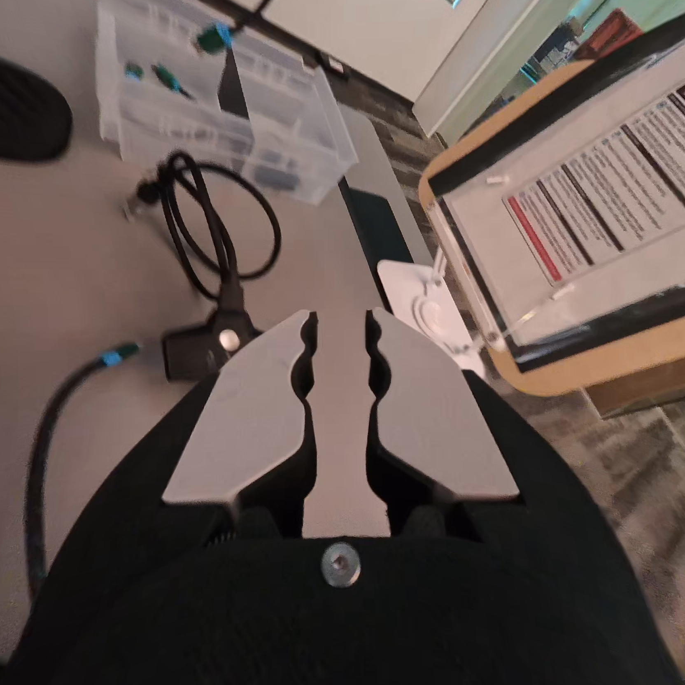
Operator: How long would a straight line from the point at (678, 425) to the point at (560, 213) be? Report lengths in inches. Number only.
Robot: 163.1
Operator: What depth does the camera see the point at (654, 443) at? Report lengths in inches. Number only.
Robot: 103.5
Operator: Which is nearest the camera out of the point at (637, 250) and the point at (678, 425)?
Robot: point at (637, 250)
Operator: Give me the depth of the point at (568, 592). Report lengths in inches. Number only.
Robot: 2.0
